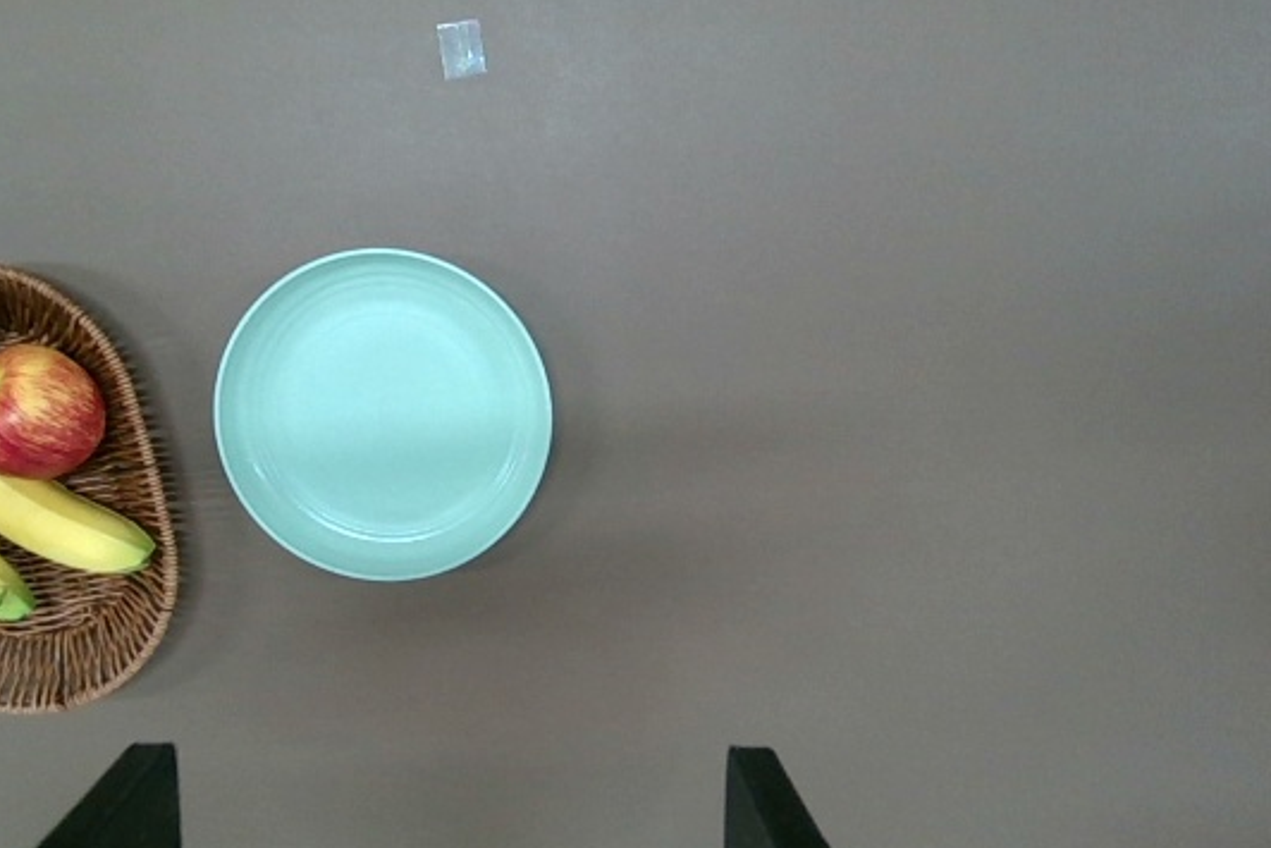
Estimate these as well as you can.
Let's figure out how wide the mint-green plate at (381, 388) is. Tell me briefly.
=> For the mint-green plate at (381, 388), the width is 7.8 inches.
In this picture, how far from the camera is the wicker basket at (94, 627)? Tell me briefly.
=> In camera coordinates, the wicker basket at (94, 627) has a depth of 23.0 inches.
